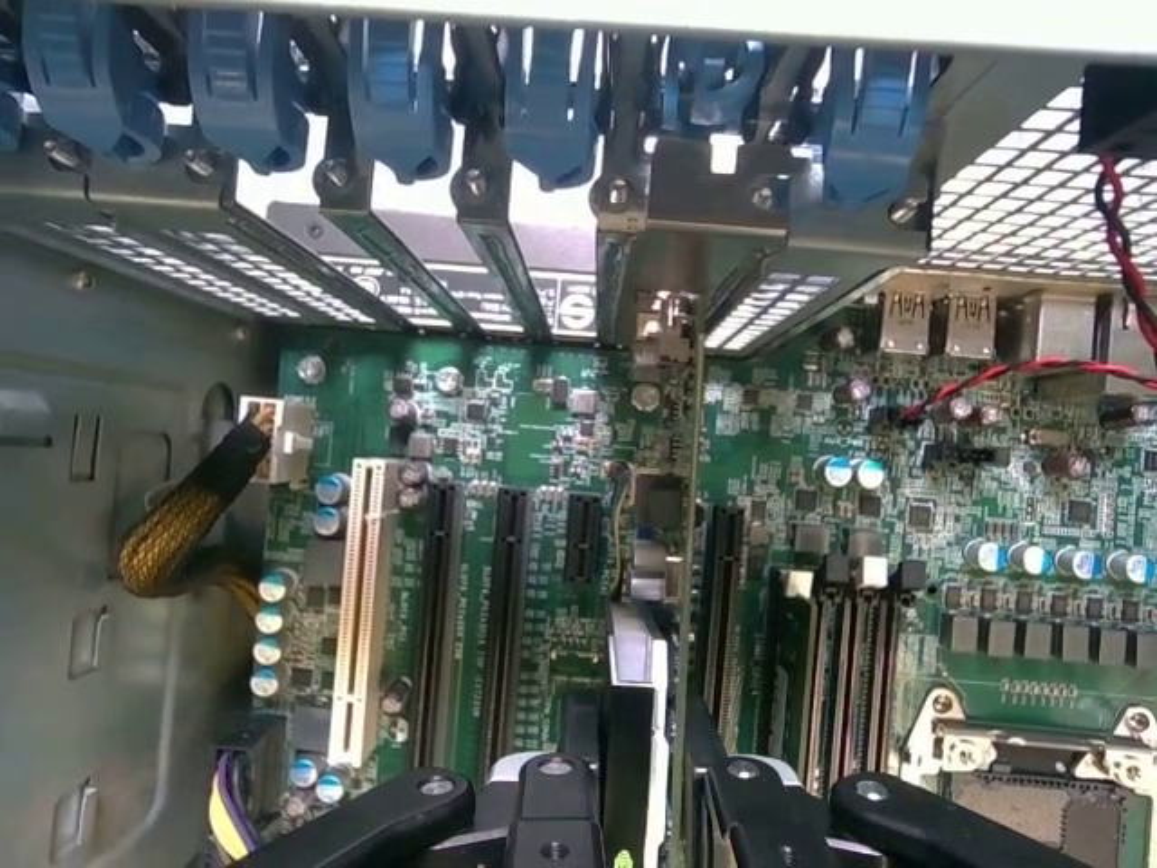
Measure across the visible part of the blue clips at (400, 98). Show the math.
Actual span: about 1.2 cm
Opposite edges: (349, 104), (444, 94)
Apparent span = sqrt((444 - 349)^2 + (104 - 94)^2) = 96 px
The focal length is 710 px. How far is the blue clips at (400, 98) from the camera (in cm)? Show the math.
Distance = focal length * actual span / apparent span = 710 * 1.2 / 96 = 8.9 cm
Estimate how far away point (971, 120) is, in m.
0.101
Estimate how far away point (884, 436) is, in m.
0.209
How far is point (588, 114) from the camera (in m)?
0.090
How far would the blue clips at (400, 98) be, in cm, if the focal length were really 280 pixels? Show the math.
Distance = focal length * actual span / apparent span = 280 * 1.2 / 96 = 3.5 cm
